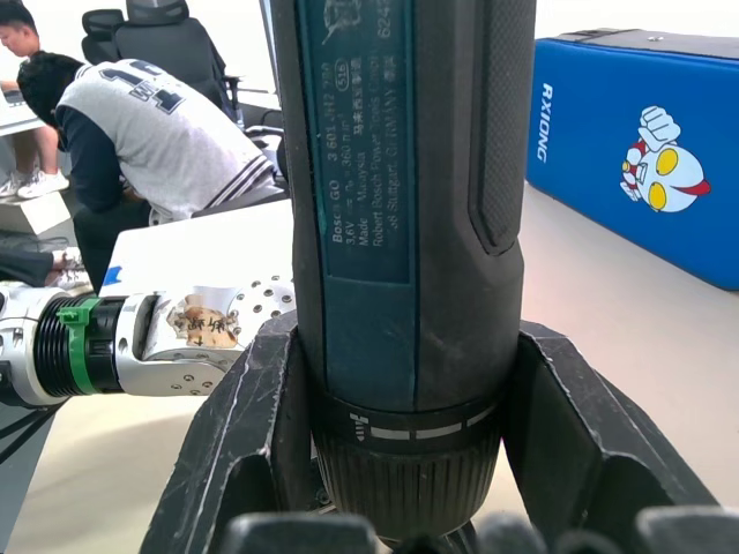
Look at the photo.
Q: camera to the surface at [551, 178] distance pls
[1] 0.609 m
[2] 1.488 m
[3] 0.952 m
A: 1
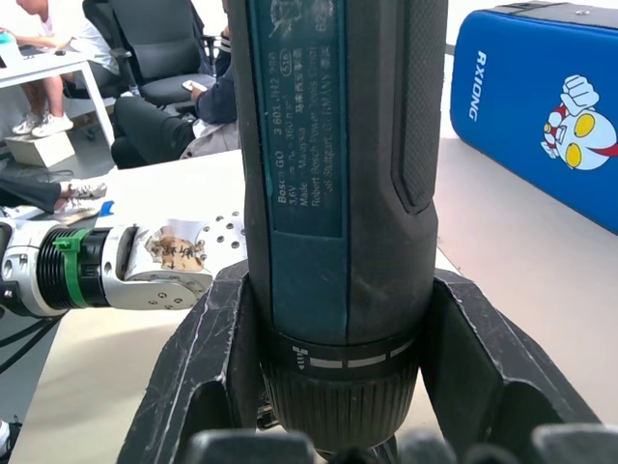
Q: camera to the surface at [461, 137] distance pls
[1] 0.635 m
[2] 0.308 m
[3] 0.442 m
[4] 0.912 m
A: 1
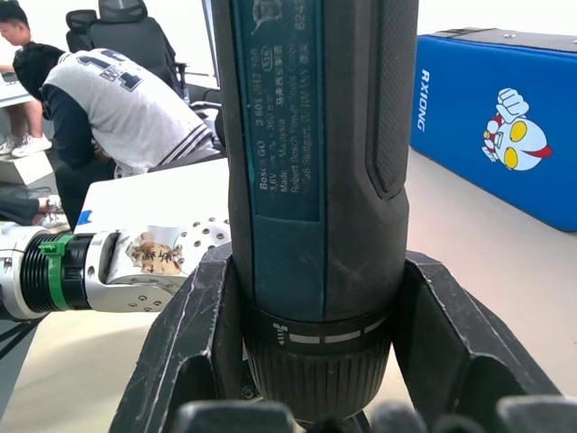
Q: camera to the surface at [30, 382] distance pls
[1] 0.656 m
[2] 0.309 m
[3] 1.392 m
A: 2
